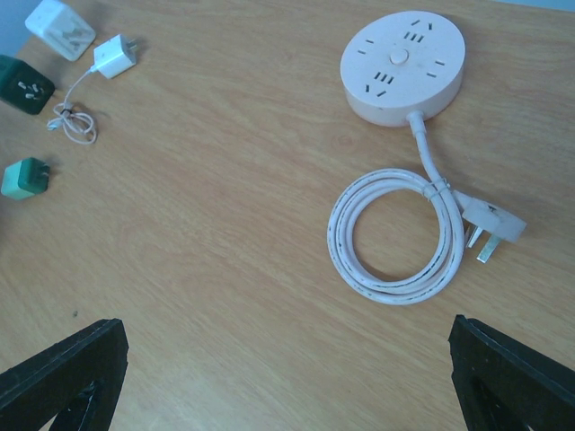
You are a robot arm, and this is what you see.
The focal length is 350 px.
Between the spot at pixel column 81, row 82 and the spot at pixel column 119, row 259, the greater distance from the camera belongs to the spot at pixel column 81, row 82.
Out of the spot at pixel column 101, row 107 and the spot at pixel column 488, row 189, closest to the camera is the spot at pixel column 488, row 189.
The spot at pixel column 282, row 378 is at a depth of 10.5 inches.
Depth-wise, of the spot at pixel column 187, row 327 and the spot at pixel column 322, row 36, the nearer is the spot at pixel column 187, row 327.
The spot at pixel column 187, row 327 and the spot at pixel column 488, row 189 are 10.6 inches apart.
